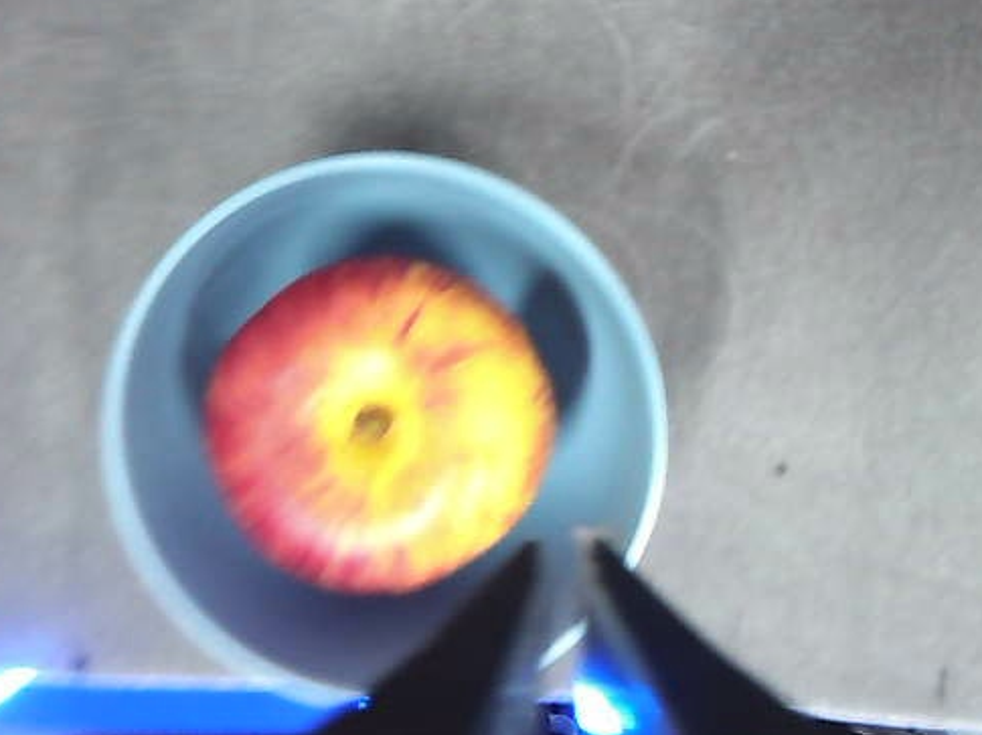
- For my lab report, what is the width of the apple at (381,403)?
- ~7.1 centimeters
- Camera-to-apple at (381,403) range?
- ~18.7 centimeters
